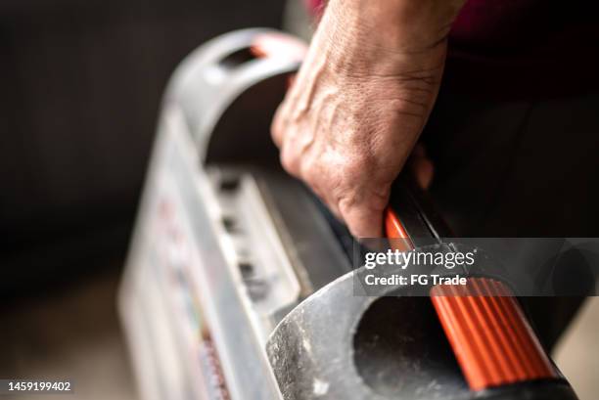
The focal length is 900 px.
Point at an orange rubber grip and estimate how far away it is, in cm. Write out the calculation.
Location: (483, 326)
Edges: (385, 214), (531, 378)
Span in pixels = √((531 - 385)² + (378 - 214)²) = 220 px
Real span ≈ 10.5 cm
Distance from the camera = focal length · real span / span in pixels = 900 · 10.5 / 220 = 43.0 cm
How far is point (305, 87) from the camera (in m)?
0.53
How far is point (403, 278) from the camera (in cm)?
44.7
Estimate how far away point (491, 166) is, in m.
0.62
